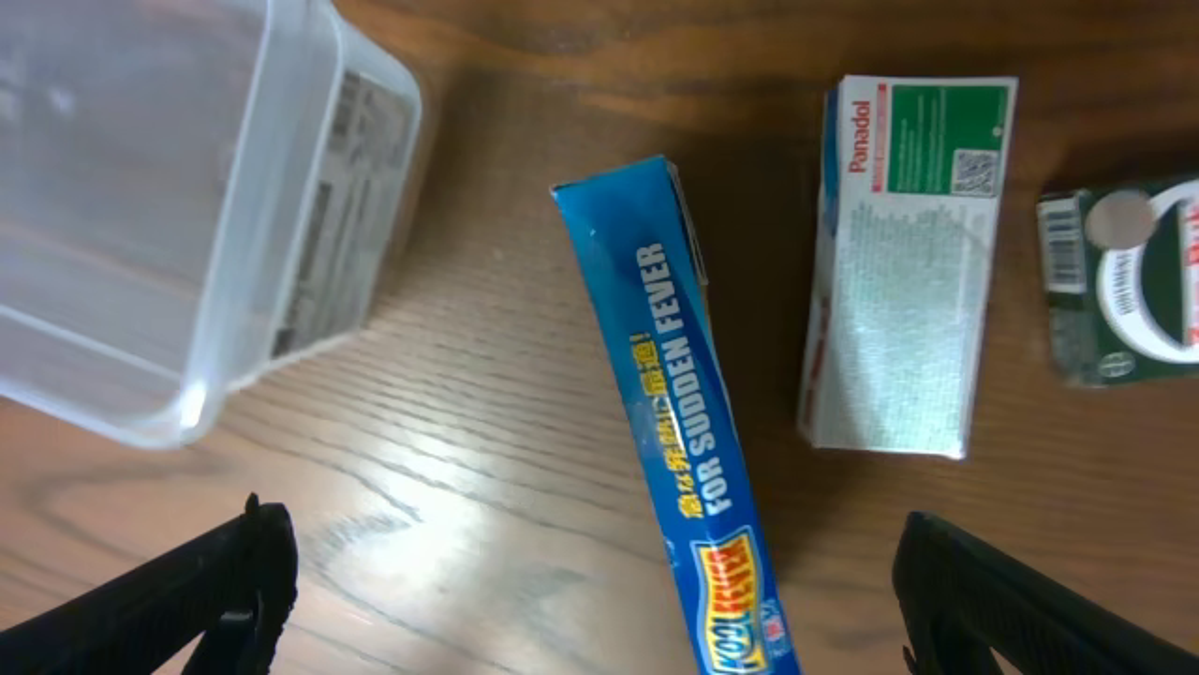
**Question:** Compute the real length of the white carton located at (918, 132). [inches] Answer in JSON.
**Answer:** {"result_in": 4.6}

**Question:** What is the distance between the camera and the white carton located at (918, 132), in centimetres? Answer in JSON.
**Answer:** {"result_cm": 18.4}

